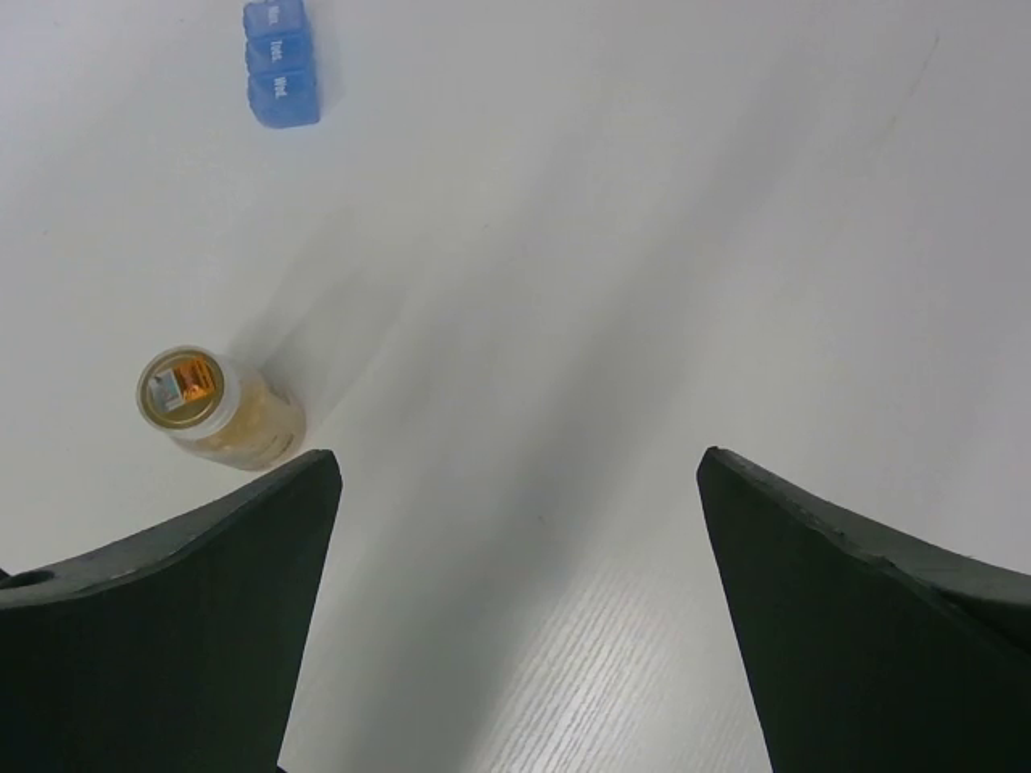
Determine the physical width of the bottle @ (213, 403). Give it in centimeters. 4.6 cm
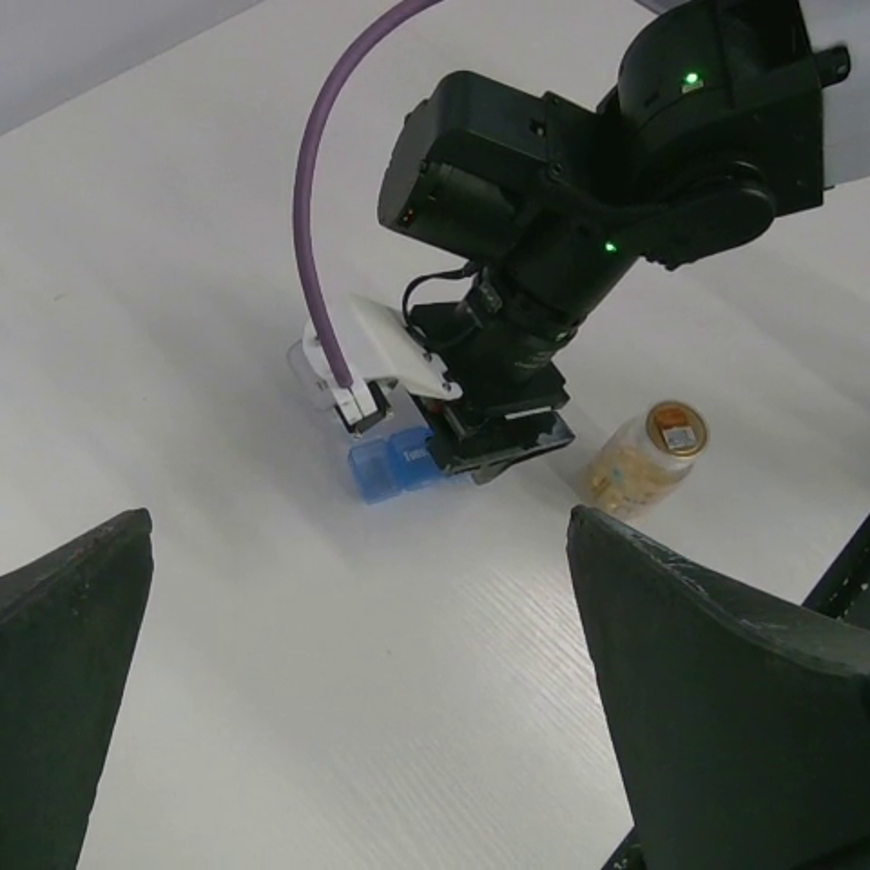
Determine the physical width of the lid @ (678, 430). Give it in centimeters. 3.5 cm
